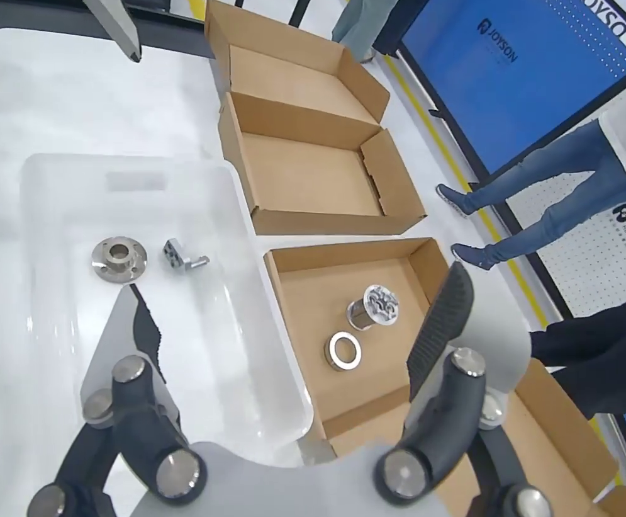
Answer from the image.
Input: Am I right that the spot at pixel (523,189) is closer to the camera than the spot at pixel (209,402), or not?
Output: No.
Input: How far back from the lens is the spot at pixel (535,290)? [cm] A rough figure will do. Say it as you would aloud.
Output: One hundred seventy-eight centimetres.
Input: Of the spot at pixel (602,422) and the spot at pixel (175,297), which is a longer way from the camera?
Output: The spot at pixel (602,422).
